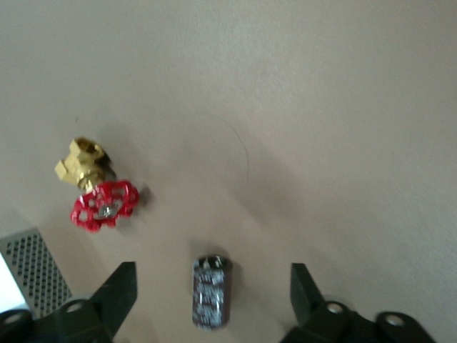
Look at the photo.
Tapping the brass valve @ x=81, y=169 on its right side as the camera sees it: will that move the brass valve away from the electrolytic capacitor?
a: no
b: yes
b
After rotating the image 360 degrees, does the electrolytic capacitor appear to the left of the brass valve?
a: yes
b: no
b
